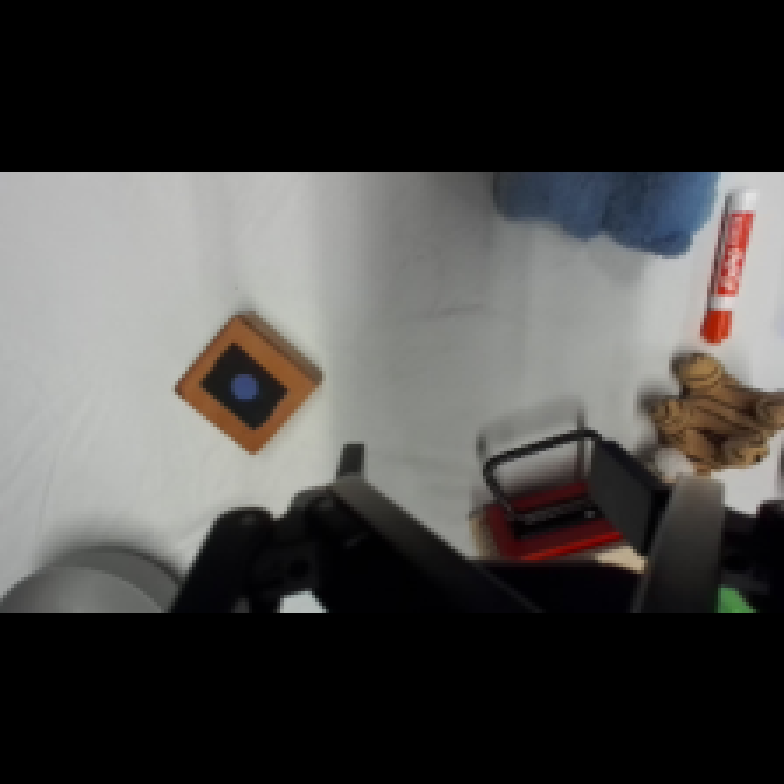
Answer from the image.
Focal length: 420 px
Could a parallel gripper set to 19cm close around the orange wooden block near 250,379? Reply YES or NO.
YES
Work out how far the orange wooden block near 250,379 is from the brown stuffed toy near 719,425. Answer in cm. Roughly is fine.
approx. 40cm
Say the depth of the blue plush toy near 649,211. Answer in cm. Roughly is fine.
approx. 30cm
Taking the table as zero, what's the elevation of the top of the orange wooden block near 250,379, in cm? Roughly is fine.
approx. 4cm
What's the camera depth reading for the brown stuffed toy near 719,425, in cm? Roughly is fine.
approx. 36cm
